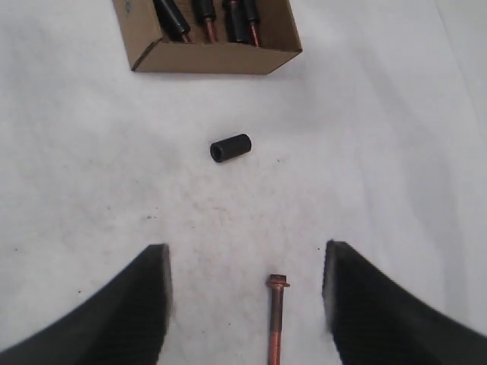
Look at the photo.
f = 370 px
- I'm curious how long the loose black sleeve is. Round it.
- around 4 centimetres
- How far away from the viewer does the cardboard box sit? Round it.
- 30 centimetres, roughly.
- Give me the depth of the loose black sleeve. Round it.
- The depth is 31 centimetres.
